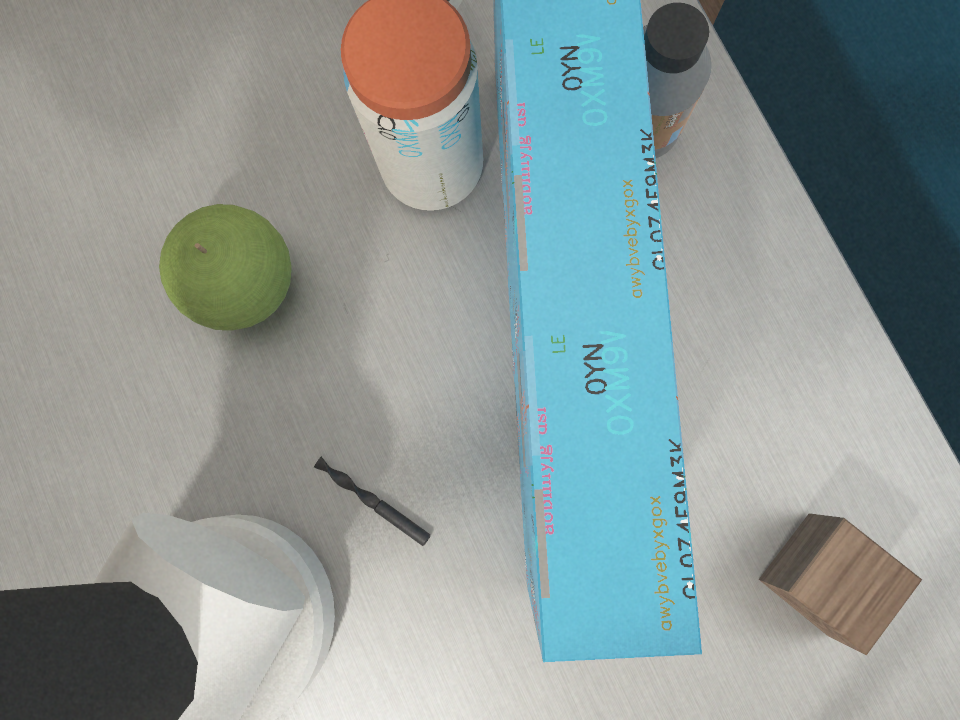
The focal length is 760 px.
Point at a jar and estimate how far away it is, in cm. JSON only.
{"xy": [416, 98], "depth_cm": 33.5}
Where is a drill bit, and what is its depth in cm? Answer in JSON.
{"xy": [376, 504], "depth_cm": 43.3}
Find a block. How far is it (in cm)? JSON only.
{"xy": [840, 580], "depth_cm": 38.0}
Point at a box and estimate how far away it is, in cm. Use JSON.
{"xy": [591, 335], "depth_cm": 26.8}
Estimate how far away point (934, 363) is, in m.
0.912
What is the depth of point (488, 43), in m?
0.480
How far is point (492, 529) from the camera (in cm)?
43.5
